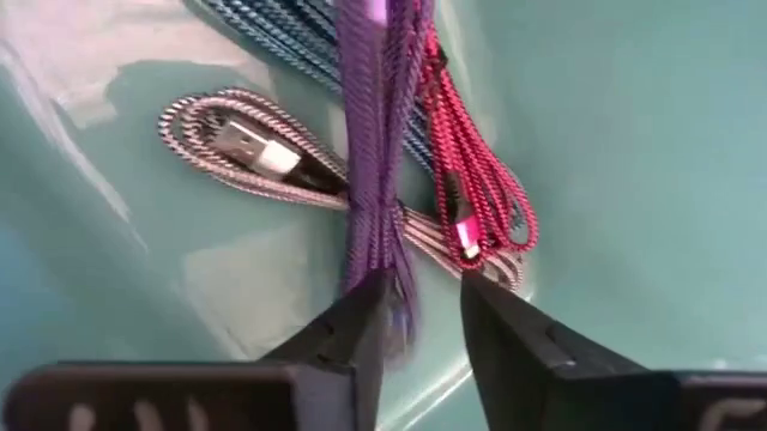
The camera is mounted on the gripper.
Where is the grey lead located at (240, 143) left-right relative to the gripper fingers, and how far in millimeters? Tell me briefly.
Close to 56 mm left.
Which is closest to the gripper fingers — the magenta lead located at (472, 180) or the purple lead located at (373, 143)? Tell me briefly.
It would be the purple lead.
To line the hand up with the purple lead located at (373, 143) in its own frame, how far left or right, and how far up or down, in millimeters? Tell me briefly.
Go 14 mm left and 37 mm up.
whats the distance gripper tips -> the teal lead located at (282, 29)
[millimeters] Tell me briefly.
93 mm away.
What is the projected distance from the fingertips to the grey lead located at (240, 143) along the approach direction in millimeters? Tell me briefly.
About 26 mm along the axis.
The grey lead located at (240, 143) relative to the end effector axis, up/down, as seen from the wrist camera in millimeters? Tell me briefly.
Just 36 mm up.
